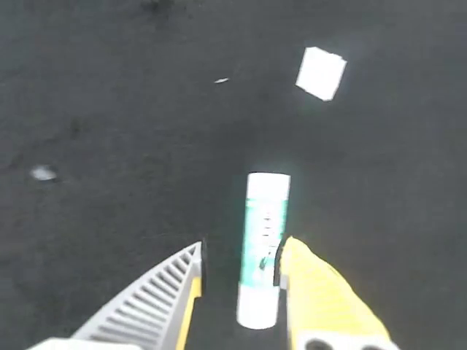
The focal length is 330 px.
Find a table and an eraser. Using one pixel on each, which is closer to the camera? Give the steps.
Table: pixel (109, 109), depth ~ 16.5 cm
Eraser: pixel (321, 72), depth ~ 19.0 cm
Comparison: 16.5 < 19.0
Closer to the camera: table
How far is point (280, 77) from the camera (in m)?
0.184
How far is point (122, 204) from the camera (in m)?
0.178
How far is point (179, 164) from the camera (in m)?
0.179
